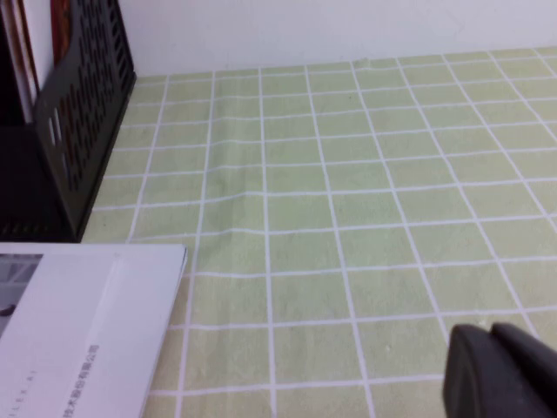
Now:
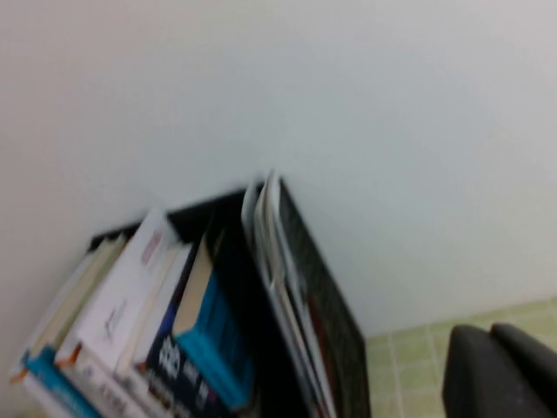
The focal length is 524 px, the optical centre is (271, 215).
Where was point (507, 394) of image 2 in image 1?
on the gripper
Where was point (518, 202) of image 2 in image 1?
out of view
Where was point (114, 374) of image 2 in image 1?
out of view
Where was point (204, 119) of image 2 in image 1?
out of view
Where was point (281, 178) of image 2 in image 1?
out of view
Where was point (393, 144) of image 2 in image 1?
out of view
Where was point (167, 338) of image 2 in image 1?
out of view
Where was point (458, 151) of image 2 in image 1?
out of view
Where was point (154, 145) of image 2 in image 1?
out of view
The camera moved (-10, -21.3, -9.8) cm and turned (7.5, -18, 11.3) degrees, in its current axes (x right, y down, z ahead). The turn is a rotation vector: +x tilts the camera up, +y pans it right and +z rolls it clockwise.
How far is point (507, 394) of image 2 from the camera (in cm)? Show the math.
In image 1: it moves with the camera, so can't triangulate
Depth by eye ≈ 8.3 cm
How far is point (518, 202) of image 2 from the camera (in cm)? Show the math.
In image 1: out of view, so can't triangulate
Depth by eye ≈ 53.6 cm
